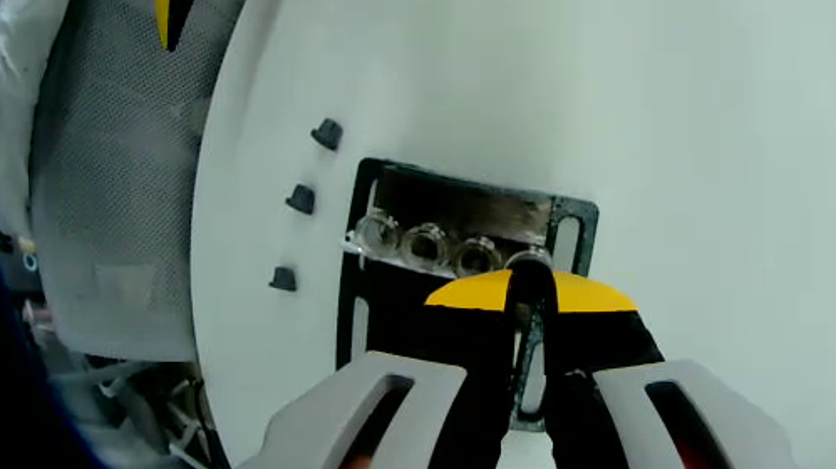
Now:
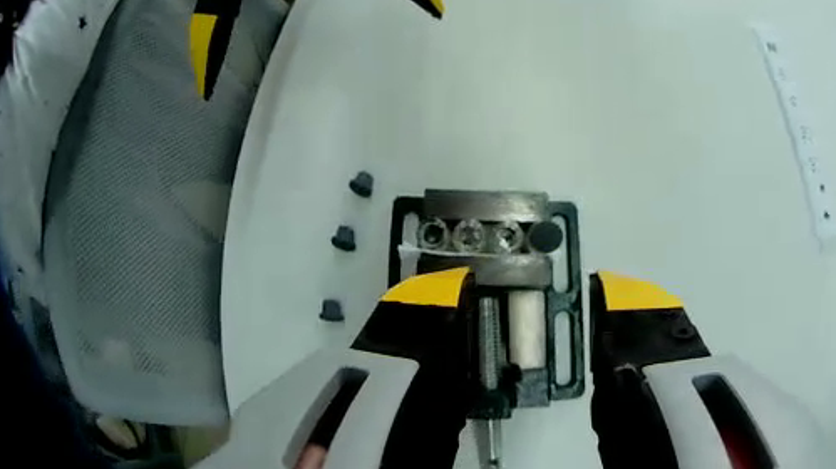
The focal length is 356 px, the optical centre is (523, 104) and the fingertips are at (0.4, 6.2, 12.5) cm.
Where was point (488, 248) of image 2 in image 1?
[449, 267]
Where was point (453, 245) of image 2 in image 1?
[401, 252]
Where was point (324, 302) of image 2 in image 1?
[276, 269]
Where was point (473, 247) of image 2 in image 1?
[426, 259]
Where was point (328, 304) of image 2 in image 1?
[280, 272]
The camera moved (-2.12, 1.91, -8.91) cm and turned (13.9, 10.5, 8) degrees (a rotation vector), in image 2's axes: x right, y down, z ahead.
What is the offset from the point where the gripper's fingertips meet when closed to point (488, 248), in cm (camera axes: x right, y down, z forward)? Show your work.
In image 1: (449, 267)
Lens distortion: large, but it has little effect on this depth
With the camera's turn undone = (449, 267) rotated by (-13.9, -10.5, -8) degrees = (394, 418)
Disparity in y = 418 - 248 = 170 px
Pixels from centre = 418 - 104 = 314 px
Depth = (focal length × move down - pixels from centre × move ahead) / disparity = (356 × 1.91 - 314 × (-8.91)) / 170 = (679.96 - (-2797.74)) / 170 = 3477.7 / 170 = 20.5 cm
Right of the camera ≈ -2.1 cm
Down from the camera ≈ 8.8 cm
Offset = (right, down, depth) - fingertips = (-2.1, 8.8, 20.5) - (0.4, 6.2, 12.5) = (-2.5, 2.6, 8.0) cm
Would the fingertips close on that exact spot? no
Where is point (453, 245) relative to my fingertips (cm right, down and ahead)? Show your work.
In image 1: (401, 252)
Lens distortion: large, but it has little effect on this depth
With the camera's turn undone = (401, 252) rotated by (-13.9, -10.5, -8) degrees = (330, 414)
Disparity in y = 414 - 245 = 169 px
Pixels from centre = 414 - 104 = 310 px
Depth = (focal length × move down - pixels from centre × move ahead) / disparity = (356 × 1.91 - 310 × (-8.91)) / 169 = (679.96 - (-2762.1)) / 169 = 3442.06 / 169 = 20.4 cm
Right of the camera ≈ -4.3 cm
Down from the camera ≈ 8.6 cm
Offset = (right, down, depth) - fingertips = (-4.3, 8.6, 20.4) - (0.4, 6.2, 12.5) = (-4.7, 2.4, 7.9) cm
Would the fingertips close on that exact spot? no
